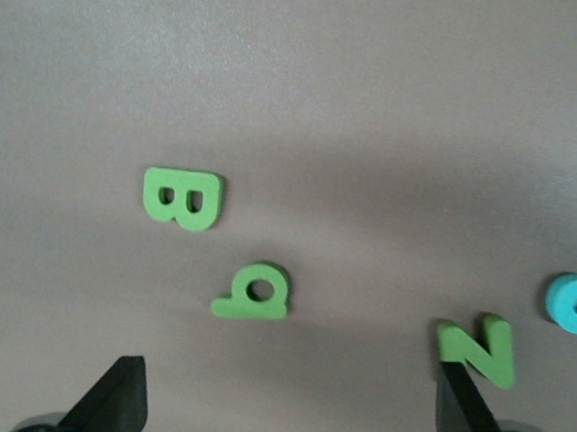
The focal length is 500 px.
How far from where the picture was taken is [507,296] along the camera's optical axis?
0.694 ft

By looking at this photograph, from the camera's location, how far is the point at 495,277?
0.690 feet

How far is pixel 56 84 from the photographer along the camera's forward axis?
0.688 feet

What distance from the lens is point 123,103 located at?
20.9 cm

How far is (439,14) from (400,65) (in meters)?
0.03

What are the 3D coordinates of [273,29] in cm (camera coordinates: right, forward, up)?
(-0.6, 19.9, 7.6)

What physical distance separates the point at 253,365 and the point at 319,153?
0.10 m

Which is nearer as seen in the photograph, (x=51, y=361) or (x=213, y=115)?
(x=213, y=115)

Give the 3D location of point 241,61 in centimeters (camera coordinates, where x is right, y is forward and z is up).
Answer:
(-1.9, 20.2, 6.3)

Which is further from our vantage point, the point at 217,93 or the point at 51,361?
the point at 51,361

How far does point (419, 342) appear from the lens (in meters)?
0.22

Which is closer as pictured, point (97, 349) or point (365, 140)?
point (365, 140)

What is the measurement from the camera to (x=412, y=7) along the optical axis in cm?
19.3

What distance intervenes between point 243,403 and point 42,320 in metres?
0.10

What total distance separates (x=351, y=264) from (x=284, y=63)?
90 mm

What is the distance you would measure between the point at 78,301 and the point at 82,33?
0.12 metres

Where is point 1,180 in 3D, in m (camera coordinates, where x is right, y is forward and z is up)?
(-0.122, 0.219, 0.016)

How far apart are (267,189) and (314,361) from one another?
0.08 meters

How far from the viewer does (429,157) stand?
0.667 ft

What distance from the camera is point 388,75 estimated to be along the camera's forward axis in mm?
199

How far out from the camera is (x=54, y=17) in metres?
0.20
